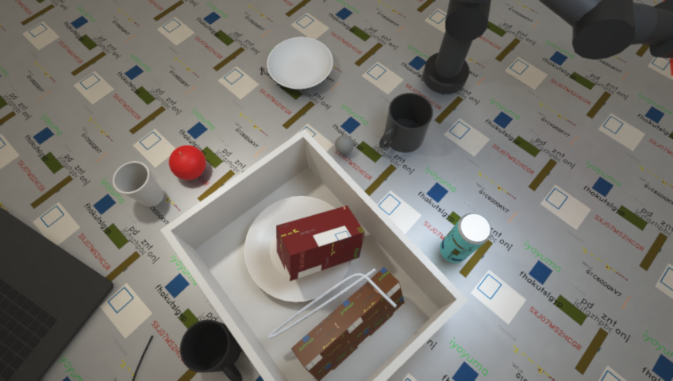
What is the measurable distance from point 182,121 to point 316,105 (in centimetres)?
29.9

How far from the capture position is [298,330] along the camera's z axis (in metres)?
0.683

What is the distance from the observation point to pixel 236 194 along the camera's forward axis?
0.697m

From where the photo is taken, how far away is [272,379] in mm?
546

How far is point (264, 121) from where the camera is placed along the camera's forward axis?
0.865m

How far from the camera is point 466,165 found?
0.816 metres

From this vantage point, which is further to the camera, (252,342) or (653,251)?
(653,251)

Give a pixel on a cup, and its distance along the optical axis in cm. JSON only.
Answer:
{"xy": [134, 180], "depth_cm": 76.1}

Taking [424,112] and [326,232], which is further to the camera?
[424,112]

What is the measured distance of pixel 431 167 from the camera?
815mm

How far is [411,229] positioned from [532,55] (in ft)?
1.785

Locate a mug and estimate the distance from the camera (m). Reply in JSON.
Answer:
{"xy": [407, 117], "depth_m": 0.852}

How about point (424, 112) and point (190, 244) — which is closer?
point (190, 244)

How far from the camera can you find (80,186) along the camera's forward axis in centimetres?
80.4

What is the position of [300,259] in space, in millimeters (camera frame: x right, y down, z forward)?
(-57, 109, 617)

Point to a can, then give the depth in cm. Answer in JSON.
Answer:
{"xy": [465, 237], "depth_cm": 61.5}

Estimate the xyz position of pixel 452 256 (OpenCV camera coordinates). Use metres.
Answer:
(0.208, 0.119, 0.698)

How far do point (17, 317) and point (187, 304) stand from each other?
29.4cm

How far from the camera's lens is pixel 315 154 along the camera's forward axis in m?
0.715

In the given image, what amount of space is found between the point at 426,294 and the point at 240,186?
0.384 m
